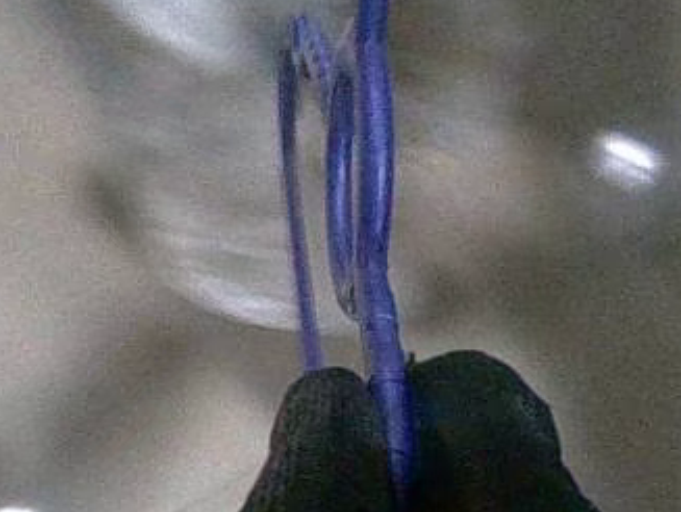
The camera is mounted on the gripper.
The camera is separated from the point at (365, 419) by 0.077m.
The camera is separated from the point at (400, 392) by 0.085m.
The camera is separated from the point at (450, 408) by 0.078m.
The camera is separated from the point at (444, 479) by 0.071m.
